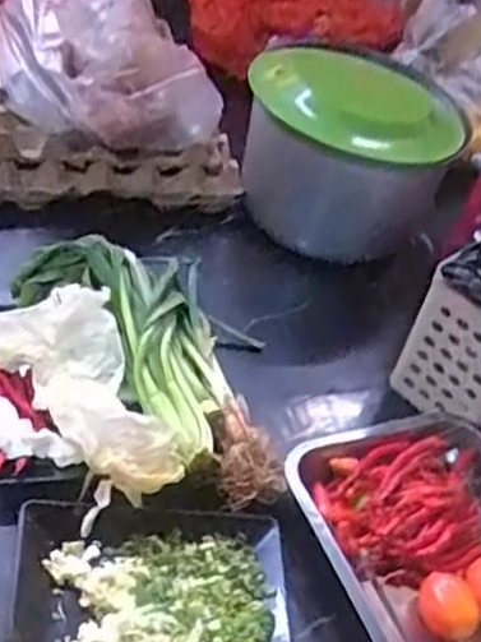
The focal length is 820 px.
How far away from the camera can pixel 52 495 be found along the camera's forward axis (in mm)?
603

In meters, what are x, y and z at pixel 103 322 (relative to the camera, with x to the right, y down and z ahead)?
(-0.110, 0.002, 0.665)

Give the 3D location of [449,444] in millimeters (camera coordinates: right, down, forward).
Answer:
(184, 110, 722)

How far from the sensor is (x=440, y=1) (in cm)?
115.5

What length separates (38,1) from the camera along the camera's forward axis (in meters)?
0.876

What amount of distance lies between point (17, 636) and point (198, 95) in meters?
0.592

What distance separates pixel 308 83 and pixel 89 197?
0.251m

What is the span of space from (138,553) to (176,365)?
6.43 inches

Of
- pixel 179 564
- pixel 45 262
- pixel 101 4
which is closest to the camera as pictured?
pixel 179 564

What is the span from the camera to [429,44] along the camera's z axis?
113.1 centimetres

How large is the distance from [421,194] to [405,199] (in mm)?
17

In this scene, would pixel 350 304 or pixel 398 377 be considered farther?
pixel 350 304

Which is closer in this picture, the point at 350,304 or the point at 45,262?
the point at 45,262

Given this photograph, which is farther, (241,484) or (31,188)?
(31,188)

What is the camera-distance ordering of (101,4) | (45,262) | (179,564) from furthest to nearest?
(101,4) > (45,262) > (179,564)

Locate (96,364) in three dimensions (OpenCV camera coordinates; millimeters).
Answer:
(-117, 36, 665)

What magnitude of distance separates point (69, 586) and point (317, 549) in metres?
0.189

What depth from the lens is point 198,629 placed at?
0.529 metres

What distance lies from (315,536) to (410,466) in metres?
0.115

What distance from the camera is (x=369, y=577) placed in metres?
0.627

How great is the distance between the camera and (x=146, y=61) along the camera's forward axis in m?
0.869

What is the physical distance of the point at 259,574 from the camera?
0.590 metres

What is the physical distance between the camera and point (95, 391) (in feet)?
2.168
